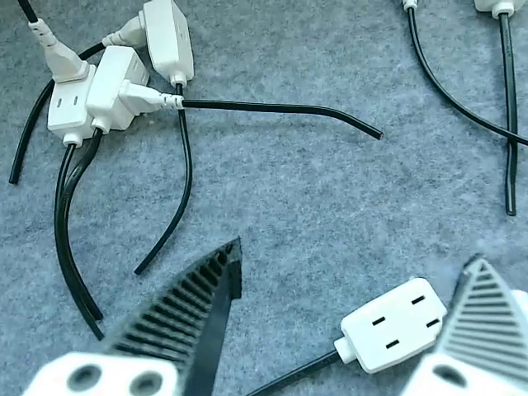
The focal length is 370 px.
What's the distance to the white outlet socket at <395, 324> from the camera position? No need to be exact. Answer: Approximately 18 centimeters.
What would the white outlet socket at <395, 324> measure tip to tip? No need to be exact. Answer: Approximately 6 centimeters.
